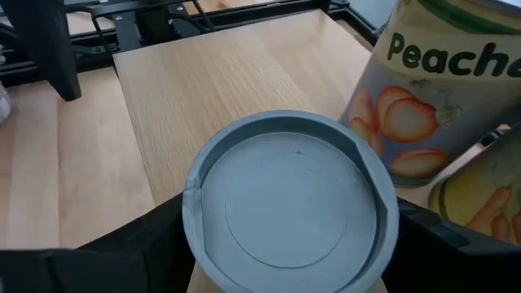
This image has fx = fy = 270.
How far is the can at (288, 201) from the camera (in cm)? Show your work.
True span ≈ 6.3 cm
Edges: (182, 202), (395, 200)
Span in the image = √((395 - 182)² + (202 - 200)²) = 213 px
Depth = focal length · true span / span in the image = 270 · 6.3 / 213 = 8.0 cm
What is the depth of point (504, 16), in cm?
7.6
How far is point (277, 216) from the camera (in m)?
0.08
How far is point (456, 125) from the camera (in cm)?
10.9
